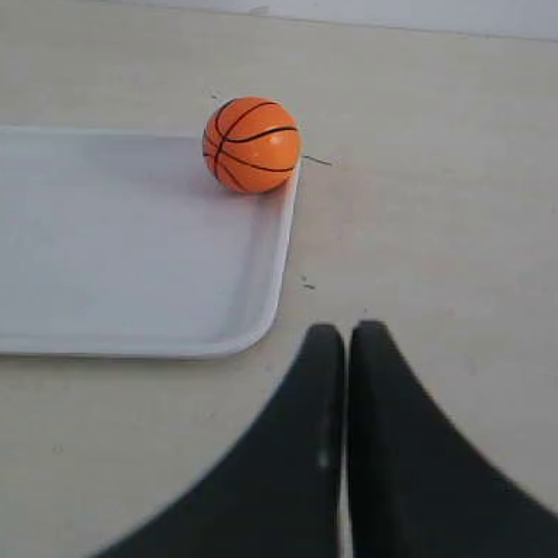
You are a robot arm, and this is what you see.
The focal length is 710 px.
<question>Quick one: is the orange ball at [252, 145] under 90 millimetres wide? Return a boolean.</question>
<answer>True</answer>
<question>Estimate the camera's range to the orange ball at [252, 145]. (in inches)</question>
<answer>16.3 inches.</answer>
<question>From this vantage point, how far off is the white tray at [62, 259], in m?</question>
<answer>0.400 metres.</answer>
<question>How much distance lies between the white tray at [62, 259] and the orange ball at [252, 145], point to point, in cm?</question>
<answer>12.3 centimetres.</answer>
